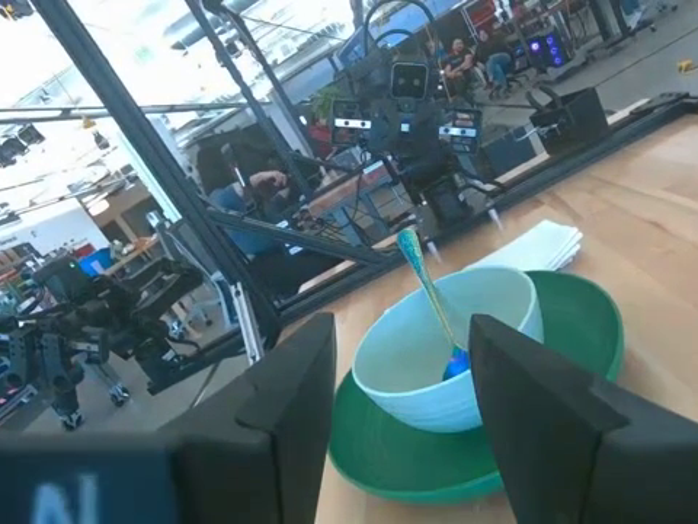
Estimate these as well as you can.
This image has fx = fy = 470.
1. Roughly how far is the spot at pixel 595,124 from the spot at pixel 612,387 in the actual scene? (in mm) Just the number.
866
2. Going by depth from the camera, is the spot at pixel 336,272 the nearer one relative to the spot at pixel 668,415? Yes or no?
No.
3. Distance of the spot at pixel 58,82 from the lens? (in mm) Just the number.
3864
4. Camera-to-spot at pixel 396,406 range? (in mm) Just the number.
319
5. Looking at this photo, would you say the spot at pixel 595,124 is nearer to the camera than the spot at pixel 612,387? Yes or no?
No.
6. Find the distance between the spot at pixel 445,187 and the camera. (in mm) Just the number.
749
7. need distance the spot at pixel 668,415 to the spot at pixel 396,406
(in mm) Just the number.
270
